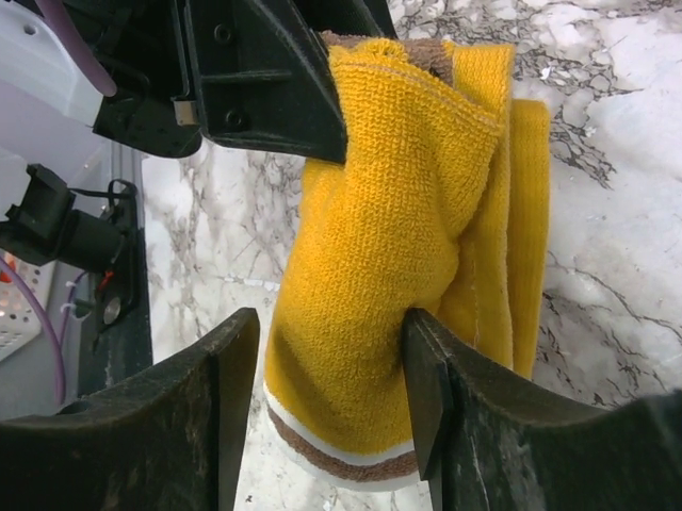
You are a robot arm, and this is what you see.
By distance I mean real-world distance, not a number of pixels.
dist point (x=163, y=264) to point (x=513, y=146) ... 432 millimeters
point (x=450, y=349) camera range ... 101 millimeters
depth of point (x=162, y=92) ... 275 millimeters
